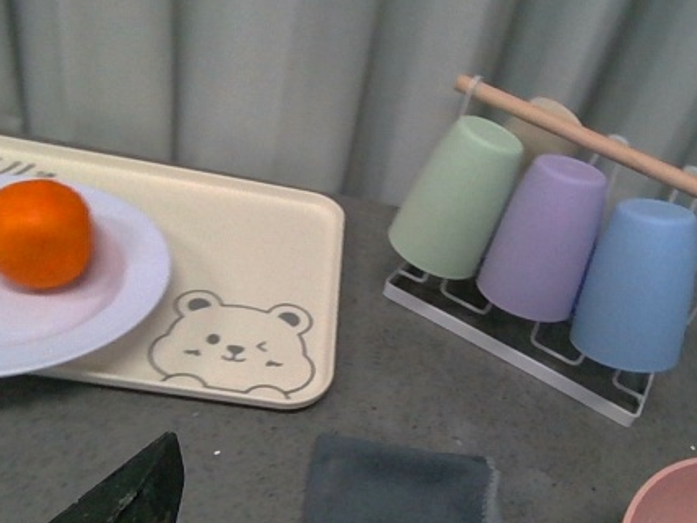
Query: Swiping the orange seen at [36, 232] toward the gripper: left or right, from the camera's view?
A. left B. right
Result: B
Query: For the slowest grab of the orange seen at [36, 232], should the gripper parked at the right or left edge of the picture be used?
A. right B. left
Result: A
